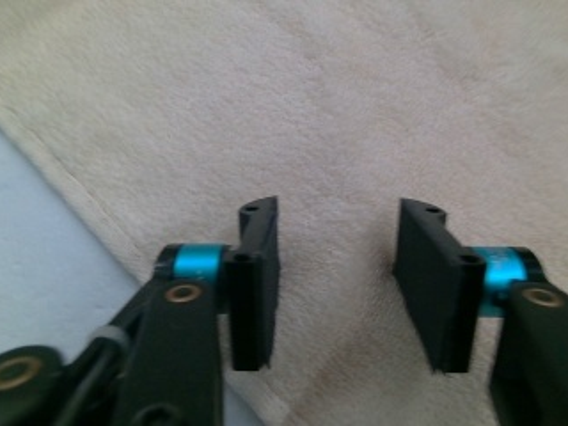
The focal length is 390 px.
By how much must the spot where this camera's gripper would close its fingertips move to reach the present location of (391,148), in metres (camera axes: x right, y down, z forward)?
(0.020, -0.028, 0.012)

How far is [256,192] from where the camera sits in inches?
4.31

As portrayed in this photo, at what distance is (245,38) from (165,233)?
0.264 feet

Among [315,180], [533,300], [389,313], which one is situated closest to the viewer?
[533,300]

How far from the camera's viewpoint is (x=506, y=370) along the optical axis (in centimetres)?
6.5

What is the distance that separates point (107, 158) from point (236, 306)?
0.078 metres

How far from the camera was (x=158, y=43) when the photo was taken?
0.143m

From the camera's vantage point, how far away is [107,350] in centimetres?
6.3

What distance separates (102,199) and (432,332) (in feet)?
0.324

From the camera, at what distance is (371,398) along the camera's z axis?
0.090m

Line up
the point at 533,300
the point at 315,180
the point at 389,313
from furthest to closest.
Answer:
1. the point at 315,180
2. the point at 389,313
3. the point at 533,300

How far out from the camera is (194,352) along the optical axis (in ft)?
0.182

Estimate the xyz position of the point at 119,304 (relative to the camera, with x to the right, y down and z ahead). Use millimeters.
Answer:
(-44, 25, 106)

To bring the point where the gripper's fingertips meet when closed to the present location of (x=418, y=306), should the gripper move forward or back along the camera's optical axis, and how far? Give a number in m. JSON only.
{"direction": "back", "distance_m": 0.029}

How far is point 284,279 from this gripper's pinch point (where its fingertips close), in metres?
0.025

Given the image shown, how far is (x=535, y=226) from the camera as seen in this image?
0.116 meters

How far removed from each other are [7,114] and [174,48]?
0.060 m

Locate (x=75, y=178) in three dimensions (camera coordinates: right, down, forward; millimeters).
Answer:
(-64, -11, 121)

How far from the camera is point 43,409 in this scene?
0.051 metres

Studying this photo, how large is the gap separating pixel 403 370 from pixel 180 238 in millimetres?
69

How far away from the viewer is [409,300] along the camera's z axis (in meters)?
0.087

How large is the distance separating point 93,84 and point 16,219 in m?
0.052

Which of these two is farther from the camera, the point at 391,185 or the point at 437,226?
the point at 391,185

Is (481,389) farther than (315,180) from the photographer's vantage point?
No

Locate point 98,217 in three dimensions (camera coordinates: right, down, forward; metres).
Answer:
(-0.055, 0.001, 0.116)

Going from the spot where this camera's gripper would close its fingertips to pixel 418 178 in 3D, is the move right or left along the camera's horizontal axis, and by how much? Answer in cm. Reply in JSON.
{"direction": "right", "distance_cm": 2.3}

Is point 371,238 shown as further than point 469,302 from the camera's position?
Yes
